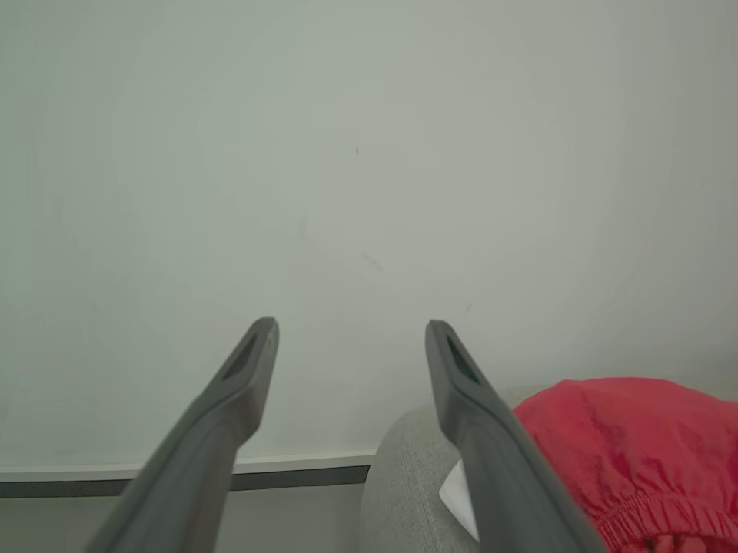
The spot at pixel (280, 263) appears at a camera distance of 56.2 centimetres.
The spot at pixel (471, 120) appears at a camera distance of 54.1 centimetres.
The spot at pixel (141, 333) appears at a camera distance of 56.4 centimetres.
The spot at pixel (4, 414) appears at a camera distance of 56.8 centimetres.
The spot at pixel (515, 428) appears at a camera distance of 7.4 centimetres.
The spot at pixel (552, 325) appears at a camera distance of 64.0 centimetres.
